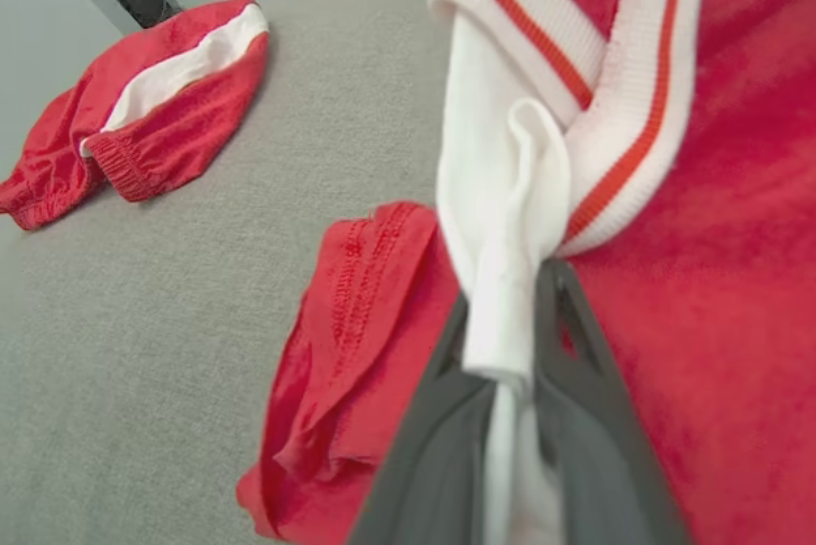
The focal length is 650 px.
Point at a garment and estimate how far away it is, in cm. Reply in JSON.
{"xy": [139, 127], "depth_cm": 39.4}
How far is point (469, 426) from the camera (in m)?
0.07
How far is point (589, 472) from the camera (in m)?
0.07
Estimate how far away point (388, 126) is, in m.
0.35
